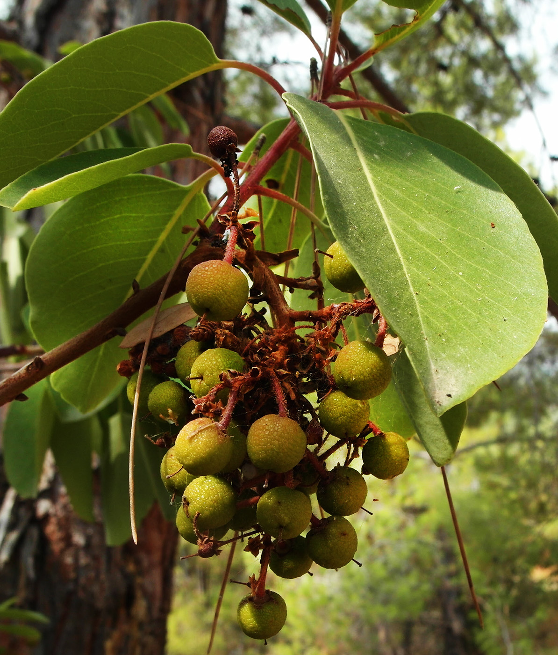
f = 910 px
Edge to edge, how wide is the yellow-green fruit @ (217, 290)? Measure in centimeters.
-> 1.2 cm
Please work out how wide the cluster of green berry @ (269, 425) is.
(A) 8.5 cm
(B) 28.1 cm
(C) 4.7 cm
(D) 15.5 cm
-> C
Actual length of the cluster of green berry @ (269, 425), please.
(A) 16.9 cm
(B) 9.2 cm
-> B
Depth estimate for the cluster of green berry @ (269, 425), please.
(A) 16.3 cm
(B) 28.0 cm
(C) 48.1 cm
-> A
